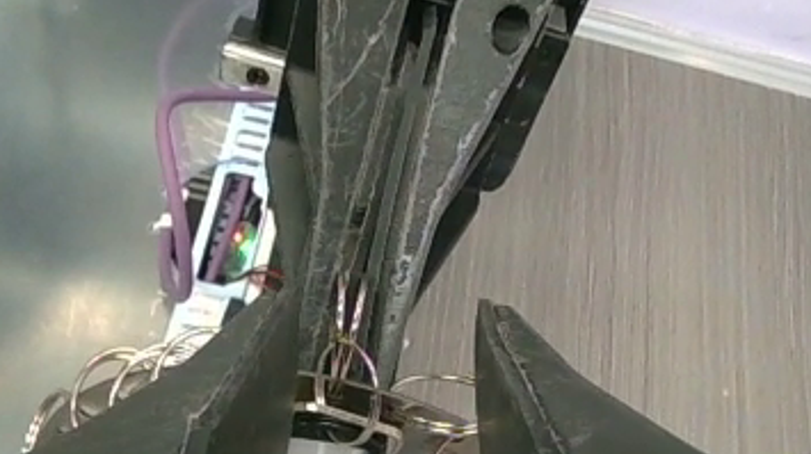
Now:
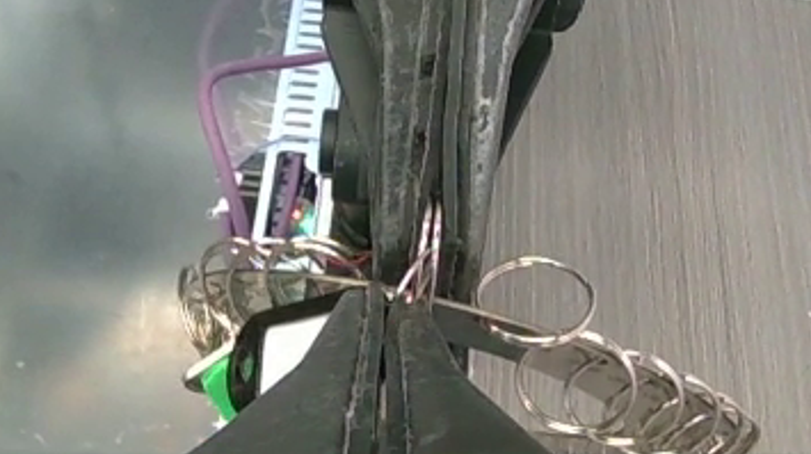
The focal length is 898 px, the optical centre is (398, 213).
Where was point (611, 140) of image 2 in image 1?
[555, 199]
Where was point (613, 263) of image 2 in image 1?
[543, 321]
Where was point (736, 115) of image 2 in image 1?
[677, 188]
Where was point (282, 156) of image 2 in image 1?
[230, 177]
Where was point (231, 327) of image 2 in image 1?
moved
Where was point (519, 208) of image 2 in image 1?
[459, 257]
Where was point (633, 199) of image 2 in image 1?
[570, 260]
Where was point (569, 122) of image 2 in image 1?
[517, 176]
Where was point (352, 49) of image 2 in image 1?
moved
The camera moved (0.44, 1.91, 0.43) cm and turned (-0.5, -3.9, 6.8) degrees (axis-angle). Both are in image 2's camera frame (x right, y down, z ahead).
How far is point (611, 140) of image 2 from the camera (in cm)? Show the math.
In image 1: (555, 199)
Lens distortion: small
Corrected for the turn = (555, 199) rotated by (0.5, 3.9, -6.8) degrees = (615, 168)
Shift in y = 168 − 140 = 28 px
Pixels from centre = 168 − 213 = -45 px
Depth = (focal length × move down − pixels from centre × move ahead) ÷ shift = (898 × 1.91 − (-45) × 0.43) ÷ 28 = (1715.18 − (-19.35)) ÷ 28 = 1734.53 ÷ 28 = 61.9 cm
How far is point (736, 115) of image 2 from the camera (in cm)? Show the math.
In image 1: (677, 188)
Lens distortion: small
Corrected for the turn = (677, 188) rotated by (0.5, 3.9, -6.8) degrees = (740, 142)
Shift in y = 142 − 115 = 27 px
Pixels from centre = 142 − 213 = -71 px
Depth = (focal length × move down − pixels from centre × move ahead) ÷ shift = (898 × 1.91 − (-71) × 0.43) ÷ 27 = (1715.18 − (-30.53)) ÷ 27 = 1745.71 ÷ 27 = 64.7 cm
